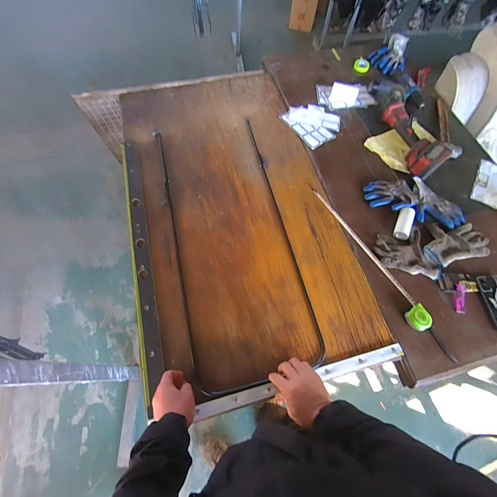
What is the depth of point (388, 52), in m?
1.135
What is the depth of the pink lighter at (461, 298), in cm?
71.9
